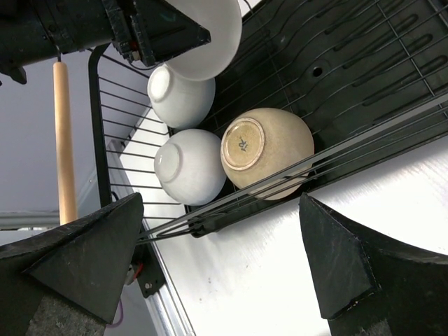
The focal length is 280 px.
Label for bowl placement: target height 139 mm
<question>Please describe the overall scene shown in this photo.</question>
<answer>Several bowls rest upside down in a dark wire dish rack above a pale surface. One bowl is beige, while the others are white. Dark gripper fingers are visible at the lower edge, and a dark mechanical arm with a light wooden rod nearby appears at the upper left.</answer>
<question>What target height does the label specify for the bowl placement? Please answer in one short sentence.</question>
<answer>The label specifies a target height of 139 mm.</answer>
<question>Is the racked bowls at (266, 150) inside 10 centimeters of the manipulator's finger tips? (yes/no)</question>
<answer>no</answer>
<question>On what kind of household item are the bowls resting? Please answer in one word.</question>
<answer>Rack</answer>
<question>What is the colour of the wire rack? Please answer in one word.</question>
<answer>Black</answer>
